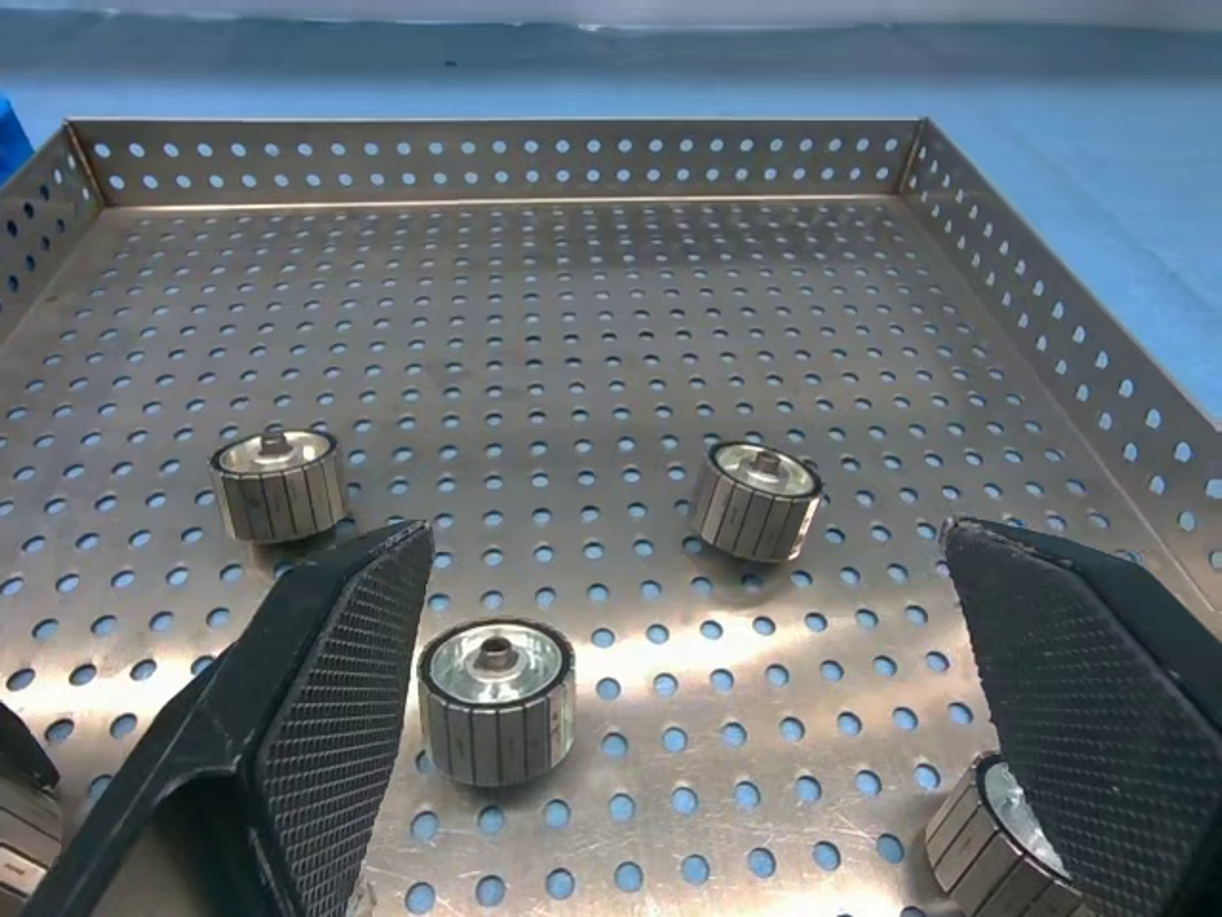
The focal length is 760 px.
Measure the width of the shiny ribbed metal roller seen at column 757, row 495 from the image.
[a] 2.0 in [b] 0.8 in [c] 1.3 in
c
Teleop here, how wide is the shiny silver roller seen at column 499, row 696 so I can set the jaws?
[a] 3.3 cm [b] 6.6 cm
a
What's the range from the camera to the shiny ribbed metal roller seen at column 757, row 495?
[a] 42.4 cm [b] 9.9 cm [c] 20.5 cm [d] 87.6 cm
c
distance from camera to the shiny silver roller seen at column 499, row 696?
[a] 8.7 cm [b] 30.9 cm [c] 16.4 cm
c
